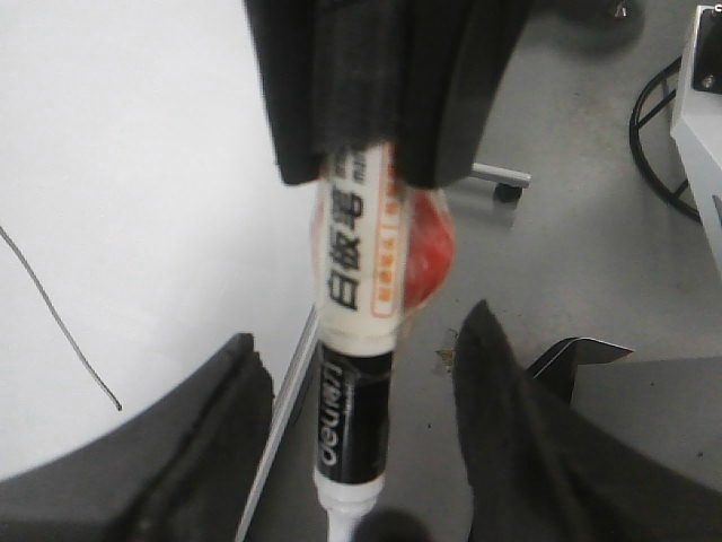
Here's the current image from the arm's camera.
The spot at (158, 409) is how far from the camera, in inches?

3.6 in.

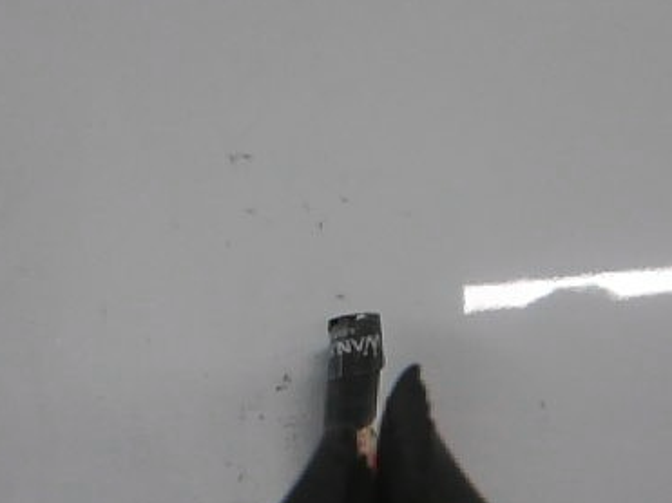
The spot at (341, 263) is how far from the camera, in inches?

13.9 in.

